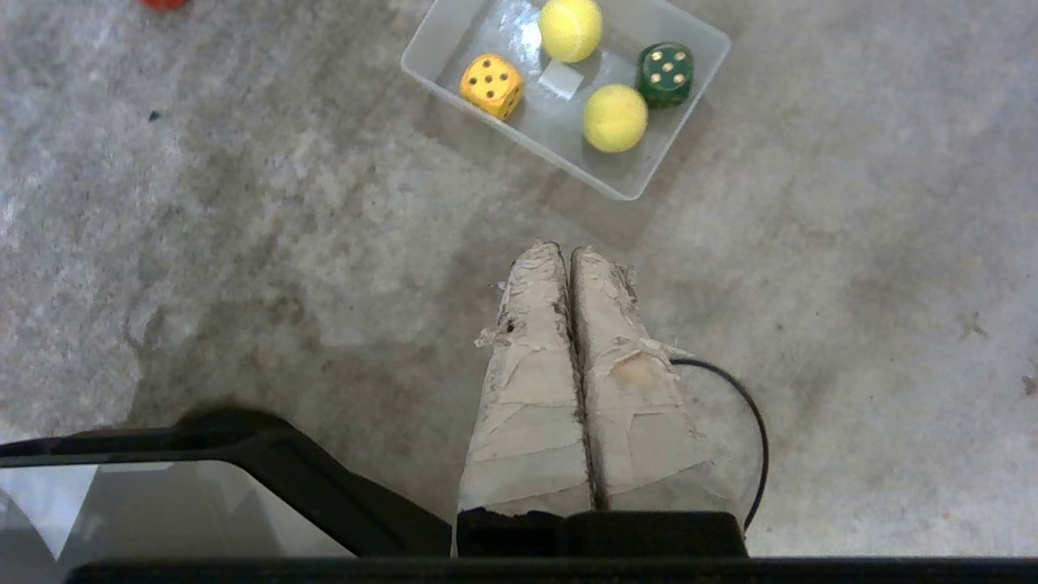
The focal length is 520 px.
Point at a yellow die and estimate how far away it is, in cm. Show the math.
Location: (491, 79)
Edges: (468, 68), (518, 100)
Apparent span = sqrt((518 - 468)^2 + (100 - 68)^2) = 59 px
Actual span ≈ 5.9 cm
Distance = focal length * actual span / apparent span = 520 * 5.9 / 59 = 52.0 cm
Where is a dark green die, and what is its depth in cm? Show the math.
Location: (665, 59)
Edges: (664, 42), (664, 107)
Apparent span = 107 - 42 = 65 px
Actual span ≈ 6.0 cm
Distance = focal length * actual span / apparent span = 520 * 6.0 / 65 = 48.0 cm
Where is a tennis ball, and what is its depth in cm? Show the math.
Location: (581, 23)
Edges: (540, 31), (602, 31)
Apparent span = 602 - 540 = 62 px
Actual span ≈ 6.2 cm
Distance = focal length * actual span / apparent span = 520 * 6.2 / 62 = 52.0 cm
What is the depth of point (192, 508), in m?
0.338
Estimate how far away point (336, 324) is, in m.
0.583
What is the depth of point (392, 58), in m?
0.577
